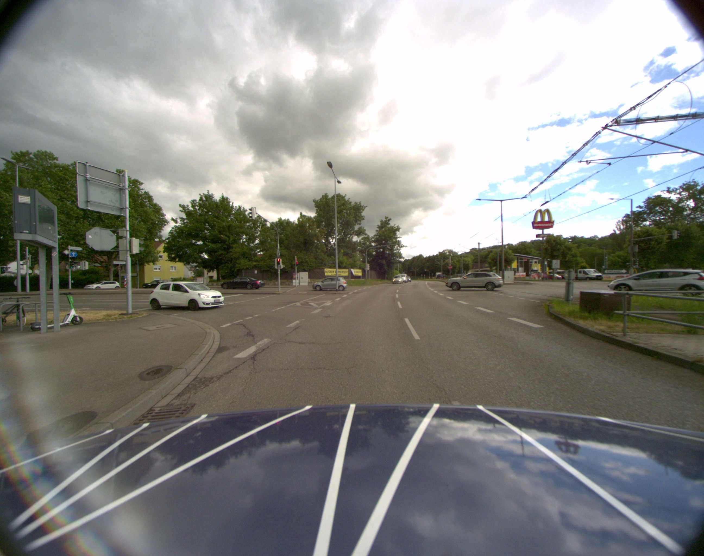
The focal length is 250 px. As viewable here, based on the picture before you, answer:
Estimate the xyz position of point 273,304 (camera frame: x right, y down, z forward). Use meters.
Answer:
(-4.97, 1.49, 15.41)

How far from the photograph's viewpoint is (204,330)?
333 inches

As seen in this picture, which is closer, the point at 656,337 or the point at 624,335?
the point at 656,337

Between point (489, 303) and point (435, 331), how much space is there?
322 inches

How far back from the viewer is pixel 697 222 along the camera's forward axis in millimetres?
40978

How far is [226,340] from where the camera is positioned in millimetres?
7071

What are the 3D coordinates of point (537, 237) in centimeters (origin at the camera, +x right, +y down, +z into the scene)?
(3931, -924, 5271)

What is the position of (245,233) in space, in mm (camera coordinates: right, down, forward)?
(-16443, -7217, 37759)

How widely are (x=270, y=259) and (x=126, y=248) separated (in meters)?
25.0

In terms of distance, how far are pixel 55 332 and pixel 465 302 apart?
17.8 metres

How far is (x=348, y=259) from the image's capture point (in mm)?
41000

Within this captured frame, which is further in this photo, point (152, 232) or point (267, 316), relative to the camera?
point (152, 232)

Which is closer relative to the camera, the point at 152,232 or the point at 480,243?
the point at 480,243

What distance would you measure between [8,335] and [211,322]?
5.82 m

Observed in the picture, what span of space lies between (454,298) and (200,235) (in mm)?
36349

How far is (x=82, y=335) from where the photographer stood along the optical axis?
7667mm

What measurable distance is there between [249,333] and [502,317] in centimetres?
898

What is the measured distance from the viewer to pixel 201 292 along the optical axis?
44.4ft

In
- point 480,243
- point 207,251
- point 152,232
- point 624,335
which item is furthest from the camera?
point 152,232

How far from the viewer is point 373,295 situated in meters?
21.8

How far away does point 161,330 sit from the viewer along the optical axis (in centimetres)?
831

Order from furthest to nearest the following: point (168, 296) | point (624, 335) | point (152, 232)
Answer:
point (152, 232) → point (168, 296) → point (624, 335)

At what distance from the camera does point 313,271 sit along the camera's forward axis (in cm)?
3623
